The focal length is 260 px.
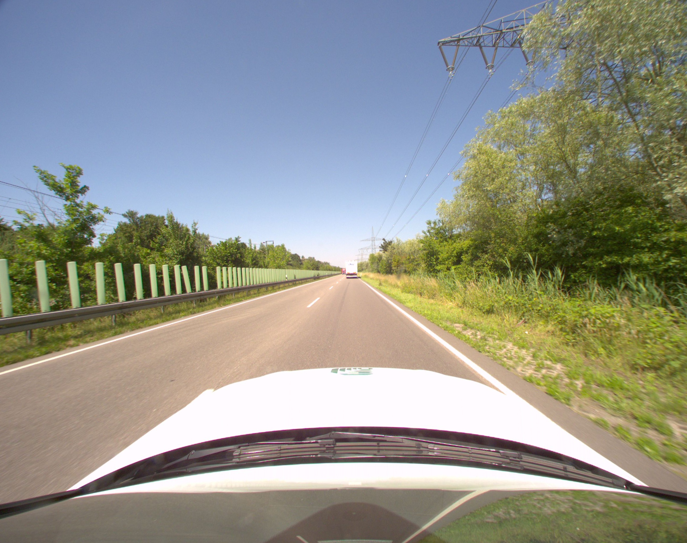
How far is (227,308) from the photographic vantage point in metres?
11.5

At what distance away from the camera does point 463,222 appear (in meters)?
18.9

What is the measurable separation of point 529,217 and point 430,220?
1212 cm

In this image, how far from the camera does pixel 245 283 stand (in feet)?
57.4

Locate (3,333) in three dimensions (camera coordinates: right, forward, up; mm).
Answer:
(-6750, 5037, -1228)

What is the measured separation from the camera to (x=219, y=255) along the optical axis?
64.2 ft

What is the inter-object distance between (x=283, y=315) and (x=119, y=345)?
15.1 ft

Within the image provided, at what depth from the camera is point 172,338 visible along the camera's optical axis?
617cm

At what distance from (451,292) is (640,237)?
6.58 m

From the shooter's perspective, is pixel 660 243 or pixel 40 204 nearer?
pixel 660 243

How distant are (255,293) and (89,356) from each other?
13328 millimetres

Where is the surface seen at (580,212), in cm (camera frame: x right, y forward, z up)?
(792, 878, 193)

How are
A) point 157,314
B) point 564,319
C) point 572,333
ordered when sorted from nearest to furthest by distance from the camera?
point 572,333 → point 564,319 → point 157,314

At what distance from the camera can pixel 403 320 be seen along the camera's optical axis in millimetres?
7848

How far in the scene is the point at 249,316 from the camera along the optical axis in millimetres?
9121

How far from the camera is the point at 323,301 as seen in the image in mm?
13336

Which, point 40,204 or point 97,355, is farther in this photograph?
point 40,204

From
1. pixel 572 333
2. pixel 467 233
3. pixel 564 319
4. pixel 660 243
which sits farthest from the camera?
pixel 467 233

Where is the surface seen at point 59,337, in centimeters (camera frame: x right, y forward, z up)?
(-670, 597, -156)

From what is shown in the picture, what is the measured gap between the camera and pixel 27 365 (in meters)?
4.51

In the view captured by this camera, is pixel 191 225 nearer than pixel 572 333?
No

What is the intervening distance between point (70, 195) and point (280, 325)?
383 inches

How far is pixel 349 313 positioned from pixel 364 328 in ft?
8.63
